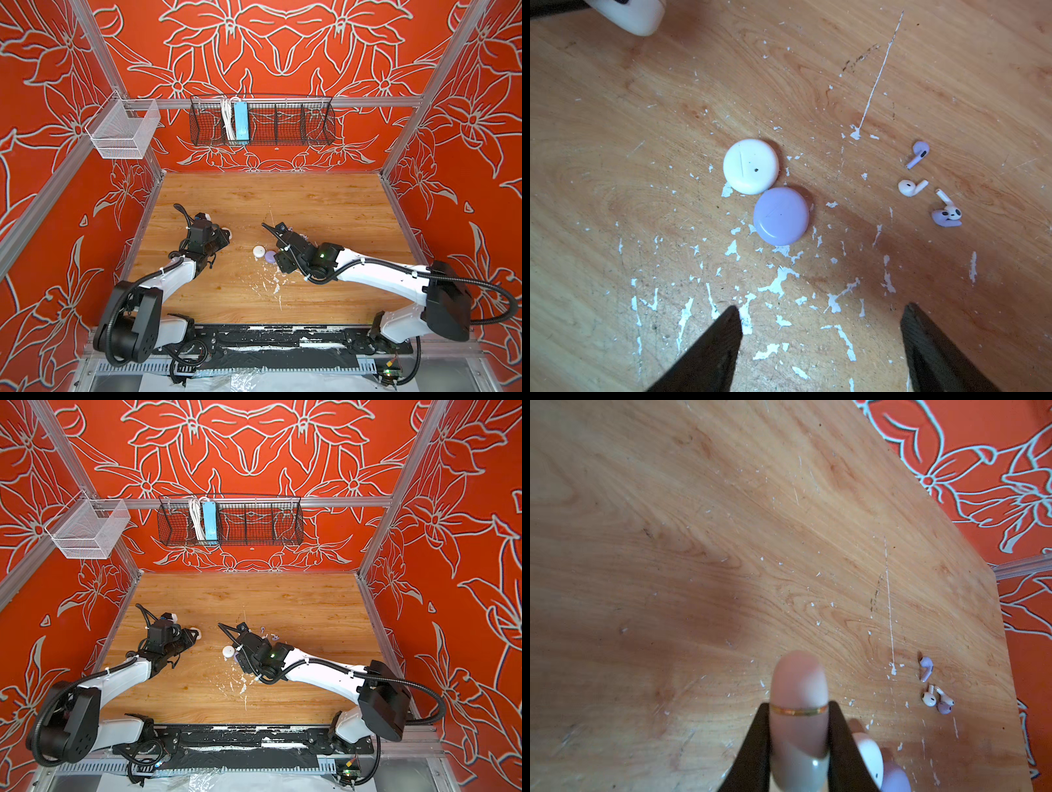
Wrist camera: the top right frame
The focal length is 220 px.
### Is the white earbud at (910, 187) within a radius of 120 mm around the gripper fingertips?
No.

